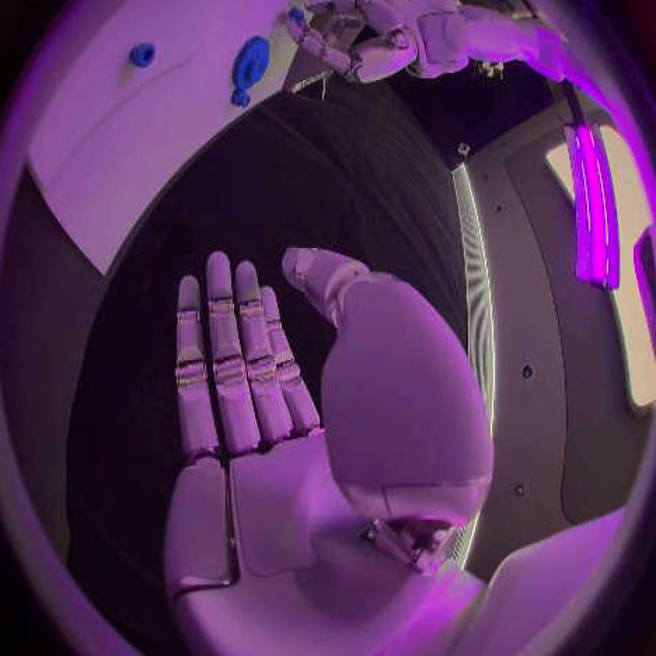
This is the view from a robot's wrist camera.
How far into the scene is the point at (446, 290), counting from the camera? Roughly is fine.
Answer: 129 cm
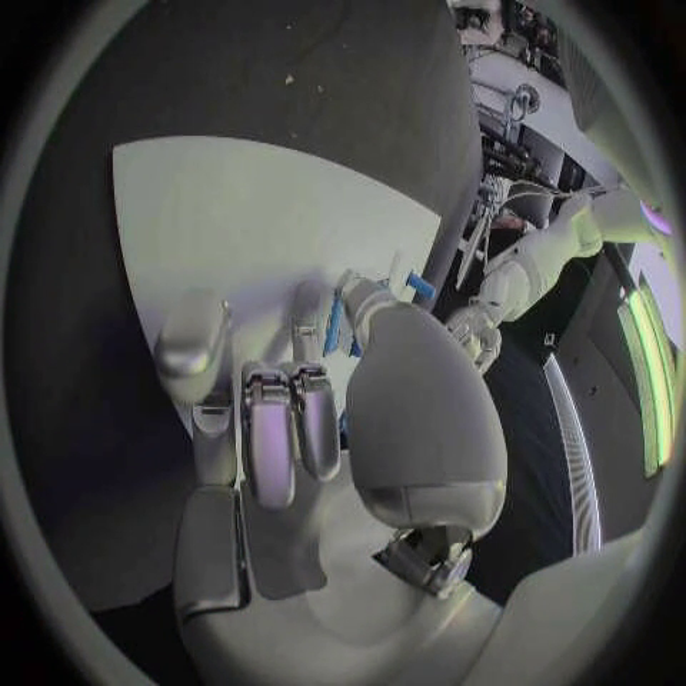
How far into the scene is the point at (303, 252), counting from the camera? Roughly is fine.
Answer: 11 cm
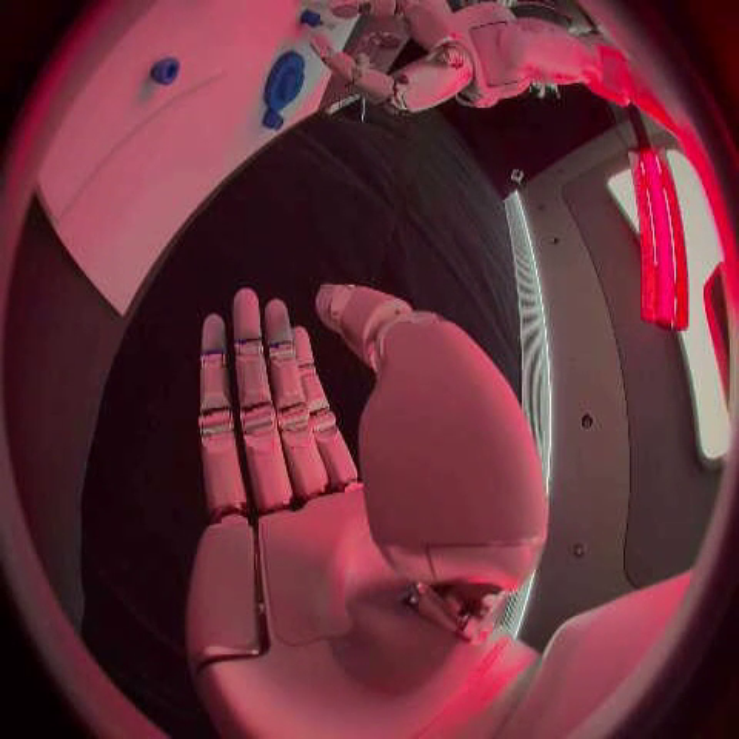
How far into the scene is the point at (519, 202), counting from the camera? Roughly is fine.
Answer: 193 cm
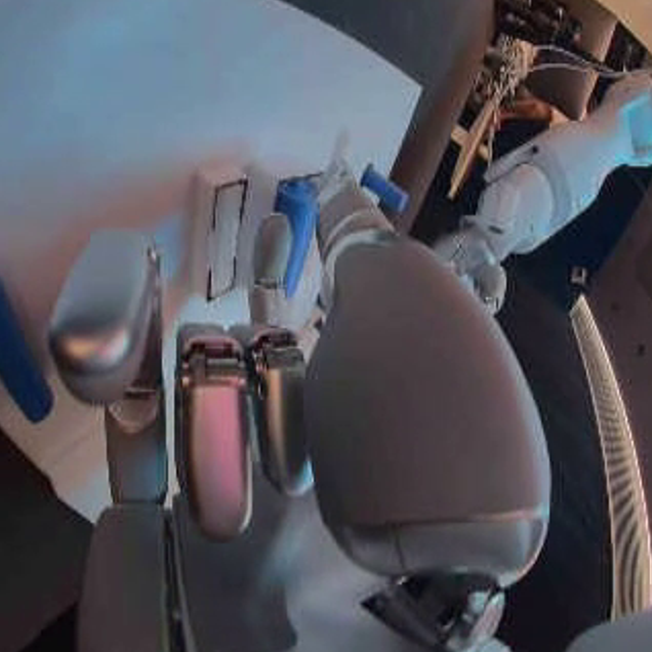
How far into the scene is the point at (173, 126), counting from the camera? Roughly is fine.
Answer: 8 cm
